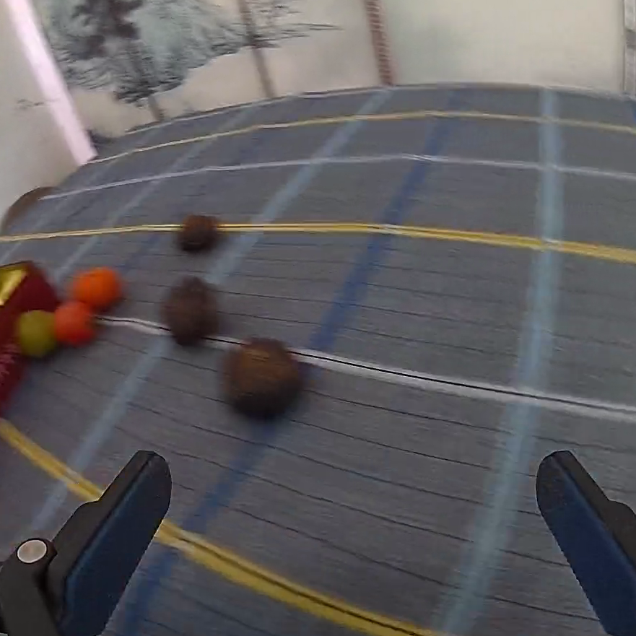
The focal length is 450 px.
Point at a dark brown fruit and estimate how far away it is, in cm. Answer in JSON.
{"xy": [261, 372], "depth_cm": 19.2}
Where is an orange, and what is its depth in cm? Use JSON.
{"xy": [97, 288], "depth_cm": 27.8}
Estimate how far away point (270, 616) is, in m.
0.135
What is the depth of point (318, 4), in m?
0.806
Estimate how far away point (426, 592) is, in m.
0.133
